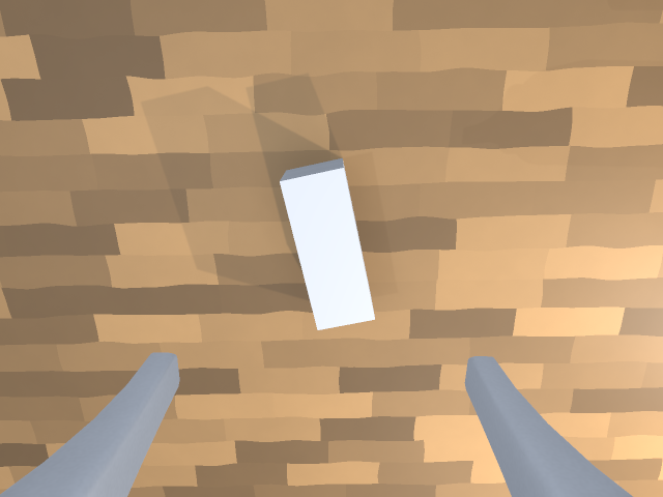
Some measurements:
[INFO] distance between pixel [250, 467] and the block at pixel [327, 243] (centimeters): 28.4
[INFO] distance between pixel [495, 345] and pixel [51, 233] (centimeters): 41.5
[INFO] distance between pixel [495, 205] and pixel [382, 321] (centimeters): 14.4
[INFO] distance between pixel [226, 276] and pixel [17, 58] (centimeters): 23.4
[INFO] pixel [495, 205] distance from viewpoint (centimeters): 38.5
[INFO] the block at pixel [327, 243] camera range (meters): 0.345
